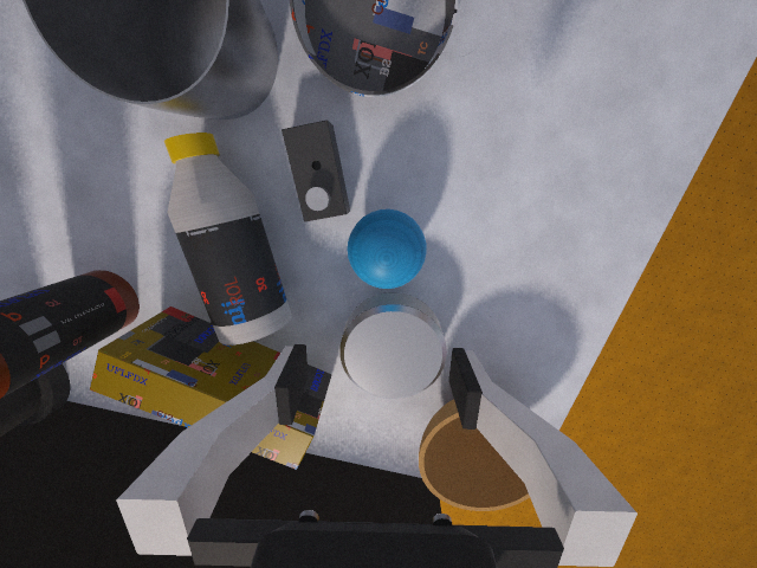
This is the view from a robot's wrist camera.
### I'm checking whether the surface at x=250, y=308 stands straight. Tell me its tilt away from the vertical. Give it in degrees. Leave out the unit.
61

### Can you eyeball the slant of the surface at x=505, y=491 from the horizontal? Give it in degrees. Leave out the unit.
76

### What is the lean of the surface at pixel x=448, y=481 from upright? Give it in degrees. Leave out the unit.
21

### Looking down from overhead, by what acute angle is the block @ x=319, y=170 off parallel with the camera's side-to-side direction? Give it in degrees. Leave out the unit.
80

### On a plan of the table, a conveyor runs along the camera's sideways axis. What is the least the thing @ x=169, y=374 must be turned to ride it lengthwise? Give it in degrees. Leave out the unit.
26

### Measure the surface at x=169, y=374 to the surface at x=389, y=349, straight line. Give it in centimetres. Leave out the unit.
15.5

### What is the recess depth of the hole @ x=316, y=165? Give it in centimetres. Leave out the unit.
0.7

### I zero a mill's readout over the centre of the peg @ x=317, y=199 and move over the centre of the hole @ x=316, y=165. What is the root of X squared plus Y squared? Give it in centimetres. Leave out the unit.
2.2

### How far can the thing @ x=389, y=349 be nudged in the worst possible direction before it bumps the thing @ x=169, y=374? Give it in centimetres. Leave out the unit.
2.6

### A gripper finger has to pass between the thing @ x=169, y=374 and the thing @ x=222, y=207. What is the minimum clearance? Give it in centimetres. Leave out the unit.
1.5

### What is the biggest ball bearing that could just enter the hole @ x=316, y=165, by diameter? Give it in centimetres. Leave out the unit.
0.6

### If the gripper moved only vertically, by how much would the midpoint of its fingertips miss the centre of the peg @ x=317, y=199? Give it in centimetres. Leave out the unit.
9.0

